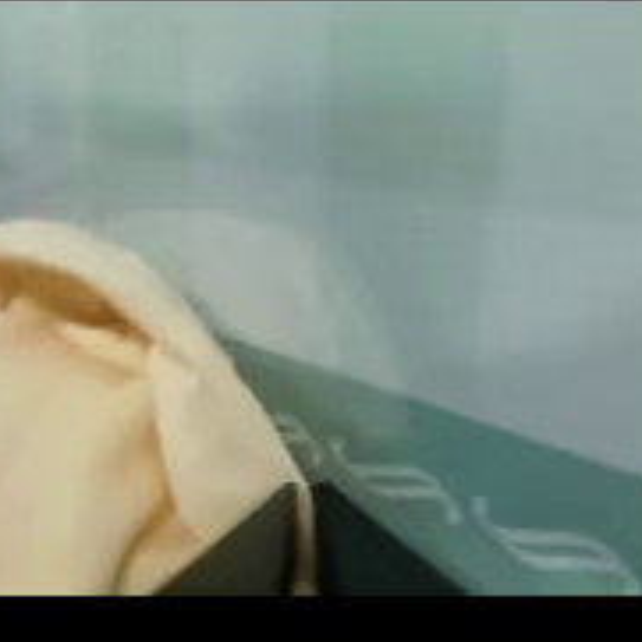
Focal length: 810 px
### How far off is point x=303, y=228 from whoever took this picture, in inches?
6.5

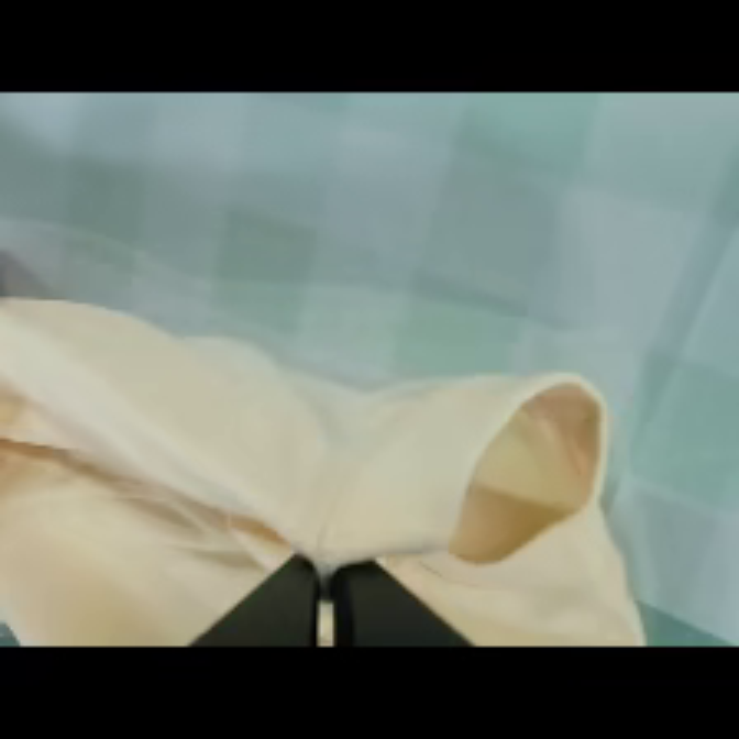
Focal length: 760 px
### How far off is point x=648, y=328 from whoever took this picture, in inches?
8.9

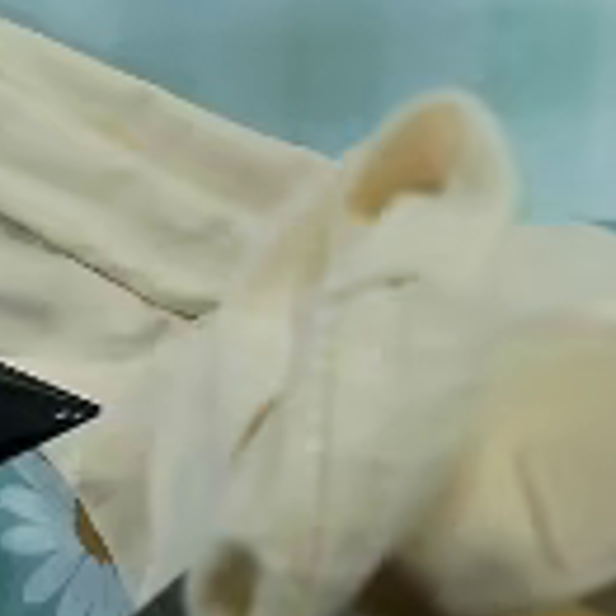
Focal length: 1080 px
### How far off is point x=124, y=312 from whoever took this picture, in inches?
16.2

